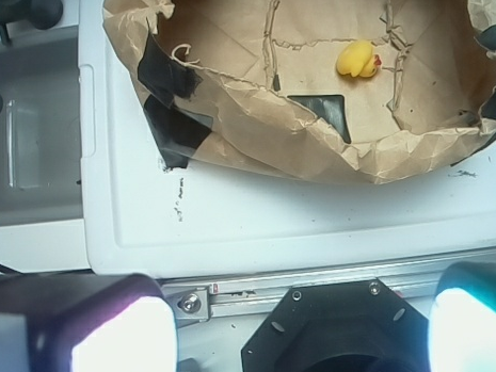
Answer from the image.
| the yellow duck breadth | 29 millimeters |
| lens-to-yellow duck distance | 276 millimeters |
